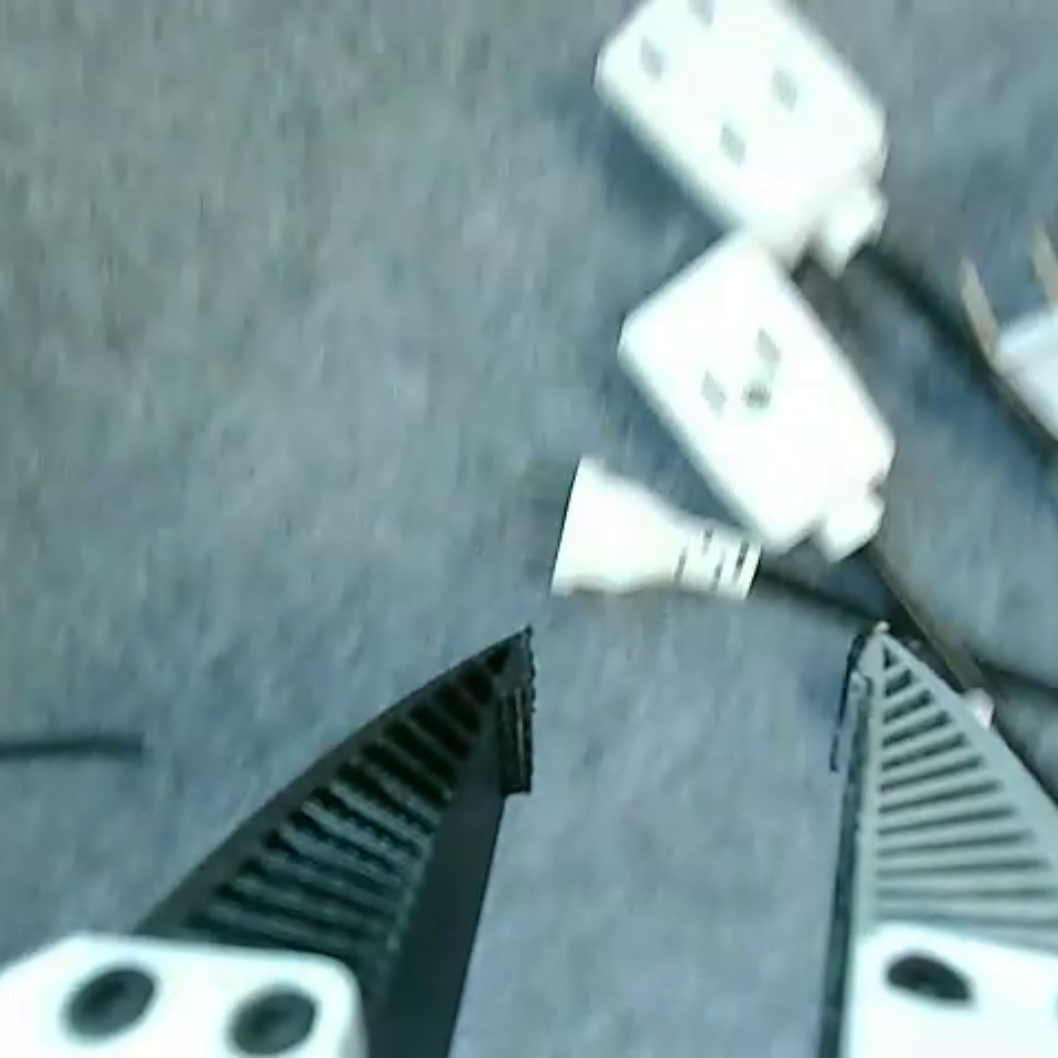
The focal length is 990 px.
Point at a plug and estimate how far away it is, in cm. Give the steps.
Position in the image: (651, 552)
Opposite edges: (565, 524), (756, 566)
Size in pixels = sqrt((756 - 565)^2 + (566 - 524)^2) = 196 px
Actual size: about 3.8 cm
Distance = focal length * actual size / size in pixels = 990 * 3.8 / 196 = 19.2 cm
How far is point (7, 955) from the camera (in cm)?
24.2
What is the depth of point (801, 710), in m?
0.198
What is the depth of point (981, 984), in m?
0.074
